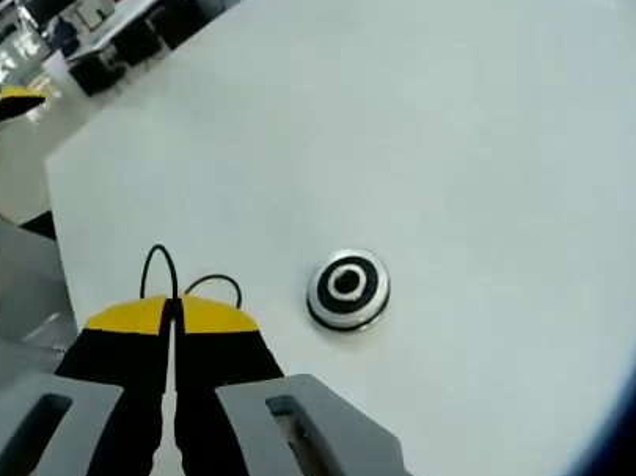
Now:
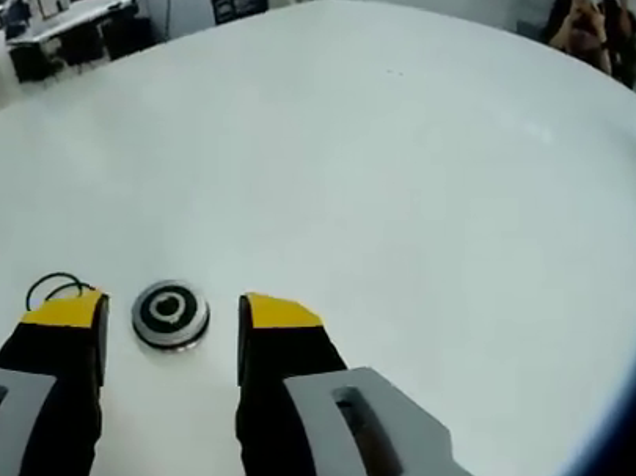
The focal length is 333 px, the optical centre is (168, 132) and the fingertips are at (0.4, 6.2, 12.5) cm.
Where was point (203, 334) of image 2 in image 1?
[386, 307]
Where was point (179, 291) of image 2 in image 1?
[356, 262]
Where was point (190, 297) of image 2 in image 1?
[369, 267]
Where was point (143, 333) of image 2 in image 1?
[323, 318]
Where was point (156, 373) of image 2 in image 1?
[341, 359]
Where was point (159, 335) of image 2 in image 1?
[341, 316]
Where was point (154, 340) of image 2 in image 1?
[337, 323]
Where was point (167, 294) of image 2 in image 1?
[343, 268]
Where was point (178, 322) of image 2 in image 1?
[361, 298]
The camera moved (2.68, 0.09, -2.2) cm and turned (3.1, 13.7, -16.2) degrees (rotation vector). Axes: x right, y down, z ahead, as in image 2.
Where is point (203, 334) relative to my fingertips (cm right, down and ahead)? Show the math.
In image 1: (386, 307)
Lens distortion: too large to triangulate
Depth by eye ≈ 15.9 cm
Right of the camera ≈ 1.9 cm
Down from the camera ≈ 11.2 cm
Offset = (right, down, depth) - fingertips = (1.9, 11.2, 15.9) - (0.4, 6.2, 12.5) = (1.5, 5.0, 3.4) cm
If I closed now, would that point be between the fingertips? no
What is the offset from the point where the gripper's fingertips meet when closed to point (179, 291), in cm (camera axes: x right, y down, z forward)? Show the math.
In image 1: (356, 262)
Lens distortion: too large to triangulate
Depth by eye ≈ 16.9 cm
Right of the camera ≈ 0.6 cm
Down from the camera ≈ 8.8 cm
Offset = (right, down, depth) - fingertips = (0.6, 8.8, 16.9) - (0.4, 6.2, 12.5) = (0.2, 2.6, 4.4) cm
If I closed now, would that point be between the fingertips? no
